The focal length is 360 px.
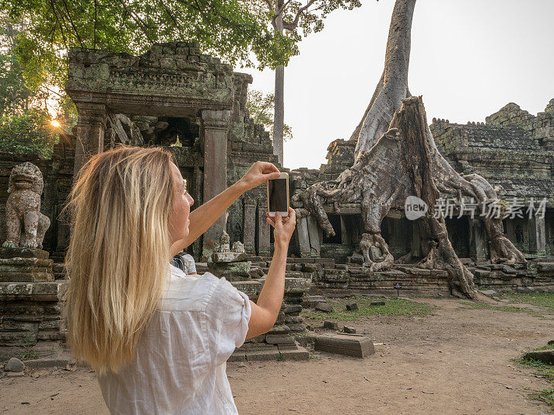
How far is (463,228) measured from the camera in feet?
49.5

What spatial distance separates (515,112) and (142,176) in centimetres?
2429

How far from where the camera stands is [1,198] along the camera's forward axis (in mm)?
8422

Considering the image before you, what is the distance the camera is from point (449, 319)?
7.29 metres

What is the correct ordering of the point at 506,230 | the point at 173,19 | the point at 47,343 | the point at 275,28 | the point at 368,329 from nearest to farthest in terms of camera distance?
1. the point at 47,343
2. the point at 368,329
3. the point at 173,19
4. the point at 506,230
5. the point at 275,28

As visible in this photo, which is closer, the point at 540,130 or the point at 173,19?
the point at 173,19

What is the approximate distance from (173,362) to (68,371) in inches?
150

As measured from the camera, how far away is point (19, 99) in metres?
20.4

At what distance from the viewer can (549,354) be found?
4.31 metres

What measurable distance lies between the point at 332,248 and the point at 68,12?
1085cm

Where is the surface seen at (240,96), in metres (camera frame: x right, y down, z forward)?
(-1.38, -4.21, 13.53)

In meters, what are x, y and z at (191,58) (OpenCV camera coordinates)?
(-1.74, -3.03, 7.21)

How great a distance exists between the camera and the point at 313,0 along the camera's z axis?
18975 mm

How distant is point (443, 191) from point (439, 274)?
3181mm

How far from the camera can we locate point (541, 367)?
4.21m

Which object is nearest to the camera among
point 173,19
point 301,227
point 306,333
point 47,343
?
point 47,343

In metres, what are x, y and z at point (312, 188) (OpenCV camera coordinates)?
(1.17, -0.63, 11.90)

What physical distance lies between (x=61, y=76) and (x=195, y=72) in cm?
639

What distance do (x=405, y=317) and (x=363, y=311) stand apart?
0.88 meters

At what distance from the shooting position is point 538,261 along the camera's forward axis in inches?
544

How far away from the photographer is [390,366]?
14.1 ft

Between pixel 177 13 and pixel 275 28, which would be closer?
pixel 177 13

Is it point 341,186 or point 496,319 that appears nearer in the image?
point 496,319
